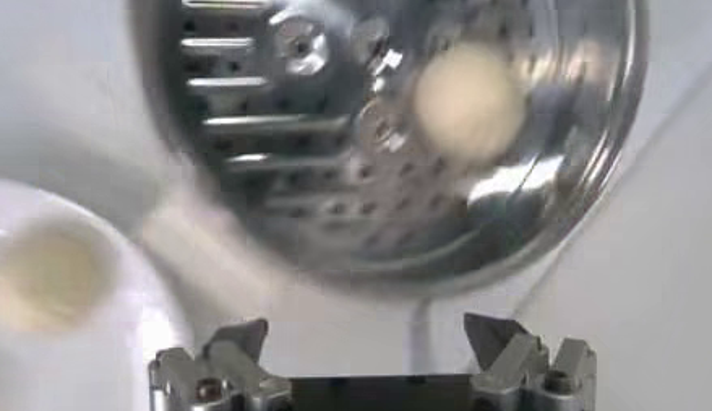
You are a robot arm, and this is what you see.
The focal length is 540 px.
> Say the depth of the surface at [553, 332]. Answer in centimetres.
About 57 centimetres
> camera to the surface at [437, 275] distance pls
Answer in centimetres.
About 30 centimetres
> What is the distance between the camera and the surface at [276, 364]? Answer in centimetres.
About 49 centimetres
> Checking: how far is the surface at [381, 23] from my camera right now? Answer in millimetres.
About 338 millimetres
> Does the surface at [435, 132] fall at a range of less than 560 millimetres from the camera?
Yes
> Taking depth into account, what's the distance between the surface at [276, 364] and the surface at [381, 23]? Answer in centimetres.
About 31 centimetres
